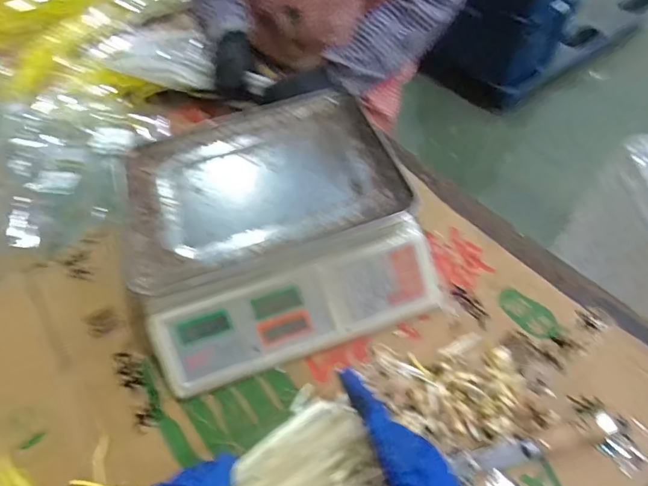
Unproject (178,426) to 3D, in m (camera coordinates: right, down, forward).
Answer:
(-0.162, 0.205, 0.499)

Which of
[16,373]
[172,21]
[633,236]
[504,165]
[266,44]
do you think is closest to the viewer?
[16,373]

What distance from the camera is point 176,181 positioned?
1.858 ft

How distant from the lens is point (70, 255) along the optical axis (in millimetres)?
638

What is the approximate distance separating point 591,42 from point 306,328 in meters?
2.226

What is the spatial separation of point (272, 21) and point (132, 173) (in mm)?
452

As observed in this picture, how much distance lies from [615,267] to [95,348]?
1.334 metres

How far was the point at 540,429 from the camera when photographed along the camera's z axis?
46.2 centimetres

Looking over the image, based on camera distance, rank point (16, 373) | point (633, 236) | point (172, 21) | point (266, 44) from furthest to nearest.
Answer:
1. point (633, 236)
2. point (172, 21)
3. point (266, 44)
4. point (16, 373)

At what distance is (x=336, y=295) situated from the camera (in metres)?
0.522

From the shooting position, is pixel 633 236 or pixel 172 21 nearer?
pixel 172 21

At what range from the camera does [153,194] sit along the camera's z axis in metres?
0.554

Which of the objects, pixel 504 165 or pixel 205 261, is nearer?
pixel 205 261

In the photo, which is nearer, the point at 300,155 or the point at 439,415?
the point at 439,415

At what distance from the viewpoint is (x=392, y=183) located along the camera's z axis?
0.534m

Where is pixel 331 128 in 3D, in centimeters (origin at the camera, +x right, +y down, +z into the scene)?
(1.0, -15.5, 60.5)

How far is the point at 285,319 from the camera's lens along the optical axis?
51.2cm

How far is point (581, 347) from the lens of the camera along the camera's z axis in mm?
516

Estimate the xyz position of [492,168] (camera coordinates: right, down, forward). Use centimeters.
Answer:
(72.6, -32.4, 192.9)

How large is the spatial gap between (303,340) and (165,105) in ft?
1.887

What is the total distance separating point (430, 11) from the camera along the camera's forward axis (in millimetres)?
706

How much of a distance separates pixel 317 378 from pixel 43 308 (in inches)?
15.03

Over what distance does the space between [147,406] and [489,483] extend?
377 millimetres
